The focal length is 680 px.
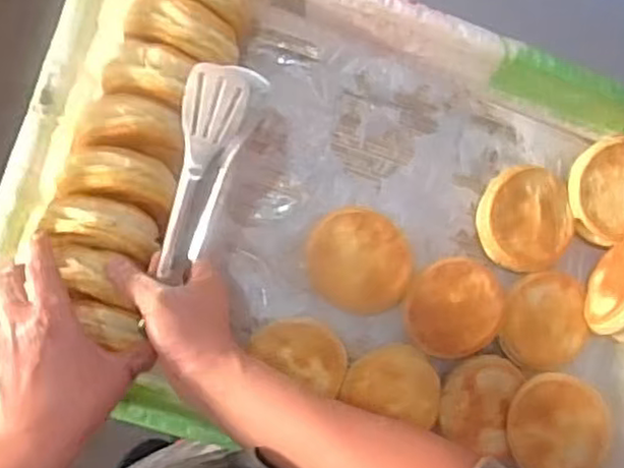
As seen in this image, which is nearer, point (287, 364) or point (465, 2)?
point (287, 364)

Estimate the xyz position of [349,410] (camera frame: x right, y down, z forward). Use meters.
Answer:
(0.028, 0.132, 0.500)

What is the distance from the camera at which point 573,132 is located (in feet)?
2.25

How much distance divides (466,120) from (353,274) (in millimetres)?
211

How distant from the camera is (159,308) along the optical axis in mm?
551

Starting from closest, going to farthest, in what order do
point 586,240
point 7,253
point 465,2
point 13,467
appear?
point 13,467 → point 7,253 → point 586,240 → point 465,2

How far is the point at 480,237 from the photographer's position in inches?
26.70

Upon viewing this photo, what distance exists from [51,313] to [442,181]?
38.9 centimetres

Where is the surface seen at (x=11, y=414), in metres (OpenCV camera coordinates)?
(-0.206, 0.128, 0.505)

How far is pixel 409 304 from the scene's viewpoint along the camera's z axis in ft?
2.09

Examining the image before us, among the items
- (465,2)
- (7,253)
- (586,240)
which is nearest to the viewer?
(7,253)

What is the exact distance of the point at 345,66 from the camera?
0.70 meters

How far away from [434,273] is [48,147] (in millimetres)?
349

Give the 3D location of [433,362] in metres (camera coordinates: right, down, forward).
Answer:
(0.124, 0.131, 0.676)

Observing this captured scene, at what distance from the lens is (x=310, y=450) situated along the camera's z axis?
19.30 inches

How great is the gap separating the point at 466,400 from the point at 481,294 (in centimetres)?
10.4

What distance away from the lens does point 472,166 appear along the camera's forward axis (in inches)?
27.89

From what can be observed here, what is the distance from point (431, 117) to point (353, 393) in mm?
296

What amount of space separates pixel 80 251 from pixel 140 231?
5.1cm

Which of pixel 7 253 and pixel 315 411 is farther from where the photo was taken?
pixel 7 253

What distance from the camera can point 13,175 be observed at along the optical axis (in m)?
0.60

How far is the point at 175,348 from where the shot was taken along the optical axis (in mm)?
543

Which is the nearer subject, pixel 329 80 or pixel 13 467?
pixel 13 467
